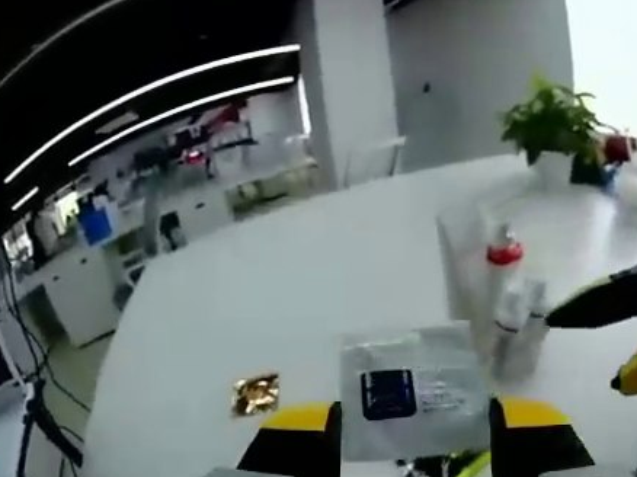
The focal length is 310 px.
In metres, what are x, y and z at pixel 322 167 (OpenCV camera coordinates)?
(0.016, -0.698, 3.029)

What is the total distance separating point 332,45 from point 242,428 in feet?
9.26

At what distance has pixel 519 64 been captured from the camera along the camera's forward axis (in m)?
1.90

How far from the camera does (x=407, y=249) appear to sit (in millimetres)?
616

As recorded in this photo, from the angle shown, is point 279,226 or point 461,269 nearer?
point 461,269

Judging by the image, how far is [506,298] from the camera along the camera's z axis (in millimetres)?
227

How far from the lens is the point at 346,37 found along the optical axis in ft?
7.78

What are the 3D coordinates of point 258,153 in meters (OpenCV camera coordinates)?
(-0.651, -0.862, 3.051)

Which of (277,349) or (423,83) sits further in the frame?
(423,83)

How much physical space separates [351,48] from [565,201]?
7.954ft

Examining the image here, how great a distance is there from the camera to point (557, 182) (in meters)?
0.77

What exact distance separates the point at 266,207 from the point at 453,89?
276.3 cm

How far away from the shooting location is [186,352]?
477 millimetres

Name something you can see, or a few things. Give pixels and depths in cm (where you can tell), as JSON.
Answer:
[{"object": "white table", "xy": [317, 277], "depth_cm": 59.9}, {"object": "potted plant", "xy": [551, 130], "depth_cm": 69.4}, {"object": "clear sachet", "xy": [413, 391]}, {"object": "small gold sachet", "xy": [255, 394], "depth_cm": 35.5}]

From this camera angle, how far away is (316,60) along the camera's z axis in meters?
2.46

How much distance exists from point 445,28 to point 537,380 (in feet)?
10.96

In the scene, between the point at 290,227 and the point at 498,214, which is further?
the point at 290,227

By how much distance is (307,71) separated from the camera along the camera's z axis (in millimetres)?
2691
